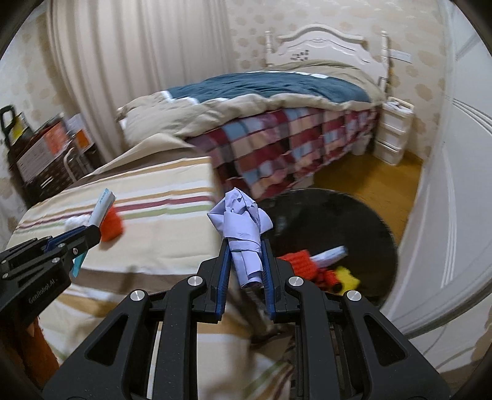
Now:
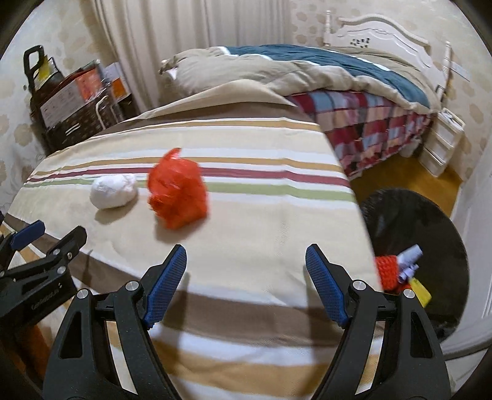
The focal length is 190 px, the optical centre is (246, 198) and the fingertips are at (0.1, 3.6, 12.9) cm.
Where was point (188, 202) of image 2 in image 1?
[109, 226]
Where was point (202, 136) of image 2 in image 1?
[130, 183]
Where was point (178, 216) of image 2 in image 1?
[106, 235]
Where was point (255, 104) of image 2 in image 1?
[164, 152]
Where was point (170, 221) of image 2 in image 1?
[103, 238]
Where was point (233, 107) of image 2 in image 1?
[152, 157]
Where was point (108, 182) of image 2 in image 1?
[73, 220]
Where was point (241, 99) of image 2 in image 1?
[154, 150]
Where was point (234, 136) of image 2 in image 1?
[147, 180]
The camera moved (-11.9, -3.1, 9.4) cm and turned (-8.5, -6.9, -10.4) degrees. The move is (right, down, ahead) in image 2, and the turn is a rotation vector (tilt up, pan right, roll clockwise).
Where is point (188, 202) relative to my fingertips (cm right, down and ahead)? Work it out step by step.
Same point in image 1: (109, 226)
Lens distortion: too large to triangulate
Depth by eye ≈ 13.9 cm
Right of the camera ≈ -4.4 cm
Down from the camera ≈ 0.3 cm
Offset = (right, down, depth) − fingertips = (-4.4, 0.3, 13.9) − (0.1, 3.6, 12.9) = (-4.5, -3.3, 1.0) cm
Is that point where the fingertips would close? no
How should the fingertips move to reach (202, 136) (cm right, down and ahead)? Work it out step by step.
Same point in image 1: (130, 183)
Lens distortion: too large to triangulate
Depth by eye ≈ 24.3 cm
Right of the camera ≈ -6.0 cm
Down from the camera ≈ -8.4 cm
Offset = (right, down, depth) − fingertips = (-6.0, -8.4, 24.3) − (0.1, 3.6, 12.9) = (-6.1, -12.0, 11.4) cm
Is that point where the fingertips would close? no
